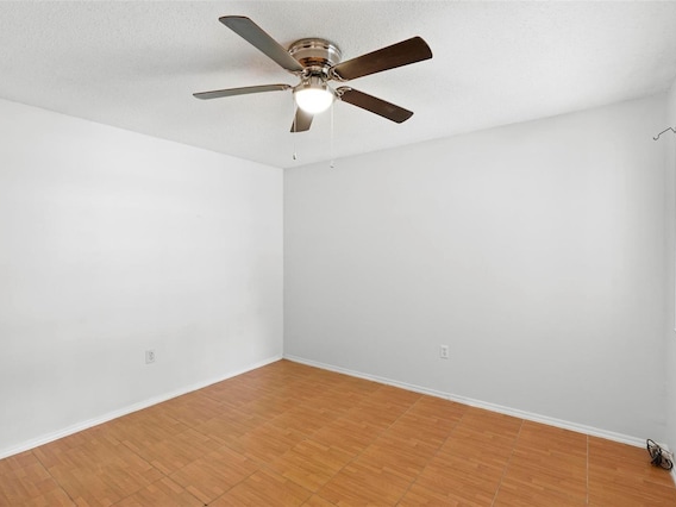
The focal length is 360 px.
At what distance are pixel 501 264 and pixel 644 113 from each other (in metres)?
1.41

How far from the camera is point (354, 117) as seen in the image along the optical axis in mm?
2855

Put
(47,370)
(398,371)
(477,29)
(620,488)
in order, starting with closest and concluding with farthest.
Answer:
(477,29)
(620,488)
(47,370)
(398,371)

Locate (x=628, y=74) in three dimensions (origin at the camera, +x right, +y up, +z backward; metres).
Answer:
(1.72, 1.06, -2.15)

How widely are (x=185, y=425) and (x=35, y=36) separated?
2.71 metres

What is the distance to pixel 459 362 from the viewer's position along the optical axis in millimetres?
3309

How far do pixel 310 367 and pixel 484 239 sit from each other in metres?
2.46

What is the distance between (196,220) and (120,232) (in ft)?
2.42

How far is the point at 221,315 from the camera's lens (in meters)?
3.94

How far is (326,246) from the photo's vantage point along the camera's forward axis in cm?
423

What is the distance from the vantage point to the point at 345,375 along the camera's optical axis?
4019 mm

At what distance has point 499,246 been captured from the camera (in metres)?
3.10

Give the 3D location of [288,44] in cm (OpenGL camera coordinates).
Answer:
(-25, 106, -185)

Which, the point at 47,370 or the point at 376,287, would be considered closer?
the point at 47,370

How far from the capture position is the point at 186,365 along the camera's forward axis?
361 cm

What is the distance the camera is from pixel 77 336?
113 inches

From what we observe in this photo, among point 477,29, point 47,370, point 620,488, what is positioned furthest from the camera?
point 47,370

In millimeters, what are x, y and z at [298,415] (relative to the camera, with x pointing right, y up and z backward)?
(-339, -1378, -3077)

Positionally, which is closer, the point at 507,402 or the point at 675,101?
the point at 675,101

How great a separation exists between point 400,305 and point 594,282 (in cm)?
164

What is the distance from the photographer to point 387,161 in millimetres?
3735

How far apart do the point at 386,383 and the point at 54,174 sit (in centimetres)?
343

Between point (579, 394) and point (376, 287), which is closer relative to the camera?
point (579, 394)
